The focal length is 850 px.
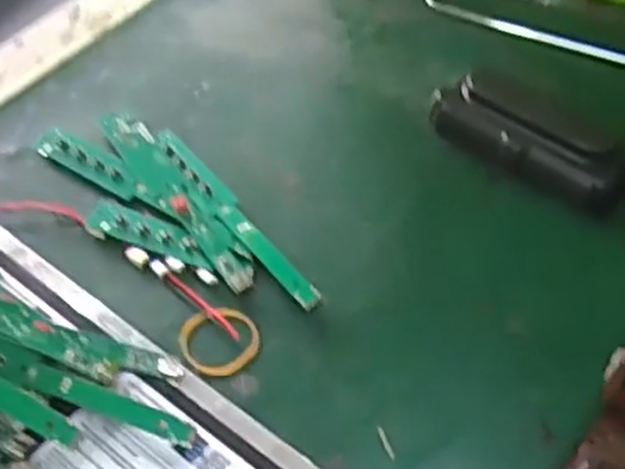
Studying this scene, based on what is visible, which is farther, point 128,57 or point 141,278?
point 128,57

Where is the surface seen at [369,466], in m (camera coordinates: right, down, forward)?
(0.023, 0.093, 0.340)

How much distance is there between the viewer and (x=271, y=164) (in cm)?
44.2

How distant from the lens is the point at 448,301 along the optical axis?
386mm

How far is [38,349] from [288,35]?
0.25 m

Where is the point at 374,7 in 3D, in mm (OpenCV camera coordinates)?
(38, -139, 522)

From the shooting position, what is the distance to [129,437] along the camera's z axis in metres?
0.34

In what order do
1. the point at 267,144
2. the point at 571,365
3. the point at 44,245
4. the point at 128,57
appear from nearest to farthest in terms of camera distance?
the point at 571,365 < the point at 44,245 < the point at 267,144 < the point at 128,57

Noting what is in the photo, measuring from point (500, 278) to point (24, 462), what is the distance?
219 mm

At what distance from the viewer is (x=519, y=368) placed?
14.38 inches

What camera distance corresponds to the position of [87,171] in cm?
43.7

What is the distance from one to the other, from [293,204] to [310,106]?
0.07 m

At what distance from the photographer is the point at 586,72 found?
1.578 ft

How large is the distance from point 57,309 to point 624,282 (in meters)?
0.26

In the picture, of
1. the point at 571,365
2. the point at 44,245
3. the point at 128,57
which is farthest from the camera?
the point at 128,57

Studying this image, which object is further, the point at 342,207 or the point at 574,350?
the point at 342,207

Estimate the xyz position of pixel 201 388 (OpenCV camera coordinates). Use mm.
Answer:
(-46, 64, 351)

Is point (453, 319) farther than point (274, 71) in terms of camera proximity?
No

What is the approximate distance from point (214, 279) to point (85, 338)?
0.218 ft

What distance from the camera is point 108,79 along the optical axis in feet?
1.60

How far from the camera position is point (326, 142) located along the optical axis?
45.0 centimetres

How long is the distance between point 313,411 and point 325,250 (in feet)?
0.27

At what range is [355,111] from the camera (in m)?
0.46
